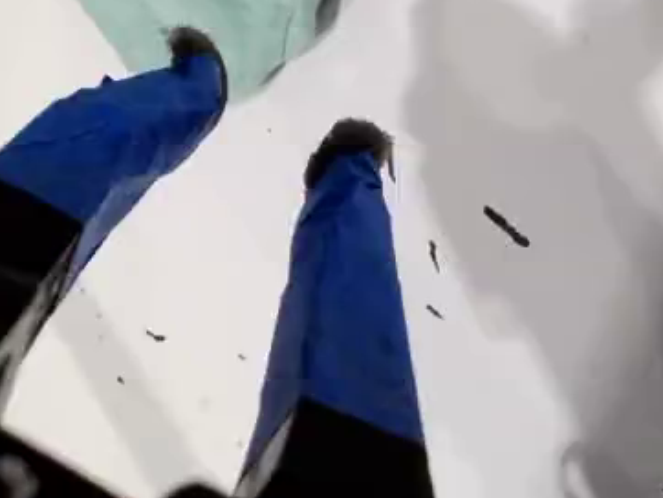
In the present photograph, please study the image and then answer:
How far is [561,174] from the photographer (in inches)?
9.35

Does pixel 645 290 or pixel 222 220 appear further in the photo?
pixel 222 220

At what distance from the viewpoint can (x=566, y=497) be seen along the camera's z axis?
256 millimetres

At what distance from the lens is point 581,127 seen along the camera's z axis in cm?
23.2

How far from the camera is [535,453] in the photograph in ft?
0.851

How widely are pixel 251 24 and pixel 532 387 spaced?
14.4cm

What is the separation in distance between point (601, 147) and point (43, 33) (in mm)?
237

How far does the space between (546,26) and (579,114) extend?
0.024 metres

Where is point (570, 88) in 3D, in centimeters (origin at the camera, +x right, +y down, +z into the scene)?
(6.2, -4.1, 23.2)

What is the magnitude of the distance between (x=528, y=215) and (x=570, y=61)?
4.3 centimetres

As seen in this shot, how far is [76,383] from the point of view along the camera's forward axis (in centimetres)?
39.4

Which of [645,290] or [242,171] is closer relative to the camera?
[645,290]

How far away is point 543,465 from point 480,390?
0.086 ft

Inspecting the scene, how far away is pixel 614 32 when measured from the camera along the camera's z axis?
0.222 meters

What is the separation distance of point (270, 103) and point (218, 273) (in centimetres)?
6.8

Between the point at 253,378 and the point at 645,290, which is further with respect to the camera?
the point at 253,378

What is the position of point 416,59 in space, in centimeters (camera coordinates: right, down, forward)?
(2.5, -5.5, 25.7)

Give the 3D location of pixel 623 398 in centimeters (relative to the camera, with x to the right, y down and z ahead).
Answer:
(7.6, 3.9, 24.0)

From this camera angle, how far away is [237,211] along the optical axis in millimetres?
312

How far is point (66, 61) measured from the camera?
0.356m

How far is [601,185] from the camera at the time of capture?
23.2cm
